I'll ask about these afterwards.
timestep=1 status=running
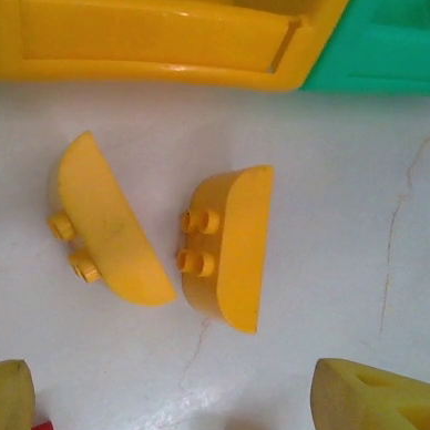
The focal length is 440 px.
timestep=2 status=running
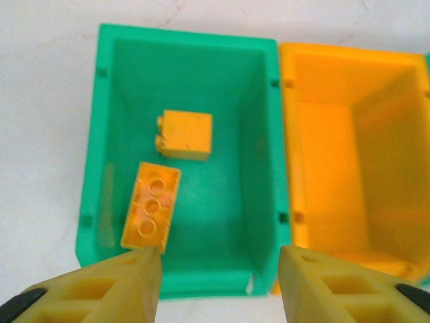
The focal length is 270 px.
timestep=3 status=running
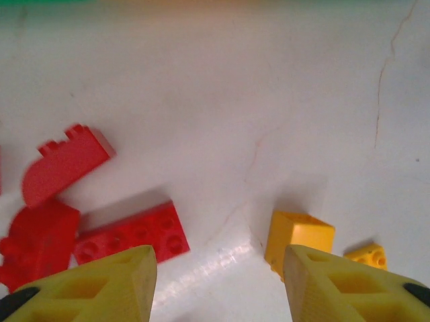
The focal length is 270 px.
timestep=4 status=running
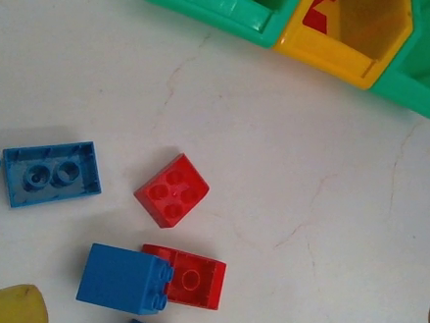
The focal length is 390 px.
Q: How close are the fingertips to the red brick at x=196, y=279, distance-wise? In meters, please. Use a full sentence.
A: Right now, the red brick at x=196, y=279 is 0.166 m from the gripper tips.
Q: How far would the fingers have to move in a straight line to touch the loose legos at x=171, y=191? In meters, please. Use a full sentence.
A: Right now, the loose legos at x=171, y=191 is 0.169 m from the gripper tips.
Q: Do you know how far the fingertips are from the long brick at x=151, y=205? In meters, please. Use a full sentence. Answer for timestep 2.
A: Measured at the fingertips, my distance to the long brick at x=151, y=205 is 0.119 m.
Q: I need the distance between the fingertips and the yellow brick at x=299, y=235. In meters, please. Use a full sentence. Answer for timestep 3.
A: The gap between the jaw tips and the yellow brick at x=299, y=235 is about 0.093 m.
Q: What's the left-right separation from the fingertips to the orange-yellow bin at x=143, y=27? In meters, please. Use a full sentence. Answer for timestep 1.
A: The off-center distance of the orange-yellow bin at x=143, y=27 from the gripper centerline is 0.009 m to the left.
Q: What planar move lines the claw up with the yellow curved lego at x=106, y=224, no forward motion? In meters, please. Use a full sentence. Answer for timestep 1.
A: Before approaching the yellow curved lego at x=106, y=224, the arm must first move 0.021 m to the left and 0.010 m up.
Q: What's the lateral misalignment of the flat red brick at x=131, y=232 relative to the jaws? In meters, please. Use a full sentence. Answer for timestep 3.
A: The side-to-side move that centers the gripper on the flat red brick at x=131, y=232 is 0.052 m to the left.
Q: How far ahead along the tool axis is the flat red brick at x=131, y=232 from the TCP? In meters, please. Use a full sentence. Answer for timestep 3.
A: The approach-axis offset between the TCP and the flat red brick at x=131, y=232 is 0.053 m.
